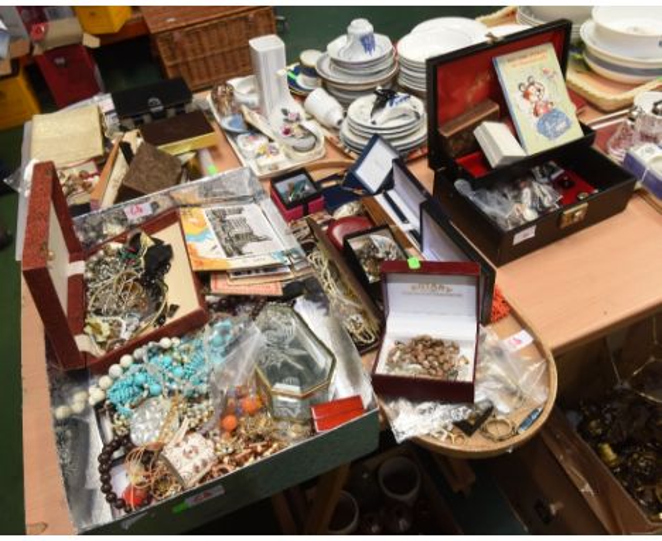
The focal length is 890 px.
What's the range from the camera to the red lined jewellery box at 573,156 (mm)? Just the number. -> 1210
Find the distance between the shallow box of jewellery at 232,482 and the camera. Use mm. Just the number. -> 901
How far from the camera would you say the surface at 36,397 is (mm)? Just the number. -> 1035
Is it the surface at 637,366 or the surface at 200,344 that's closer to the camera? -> surface at 200,344
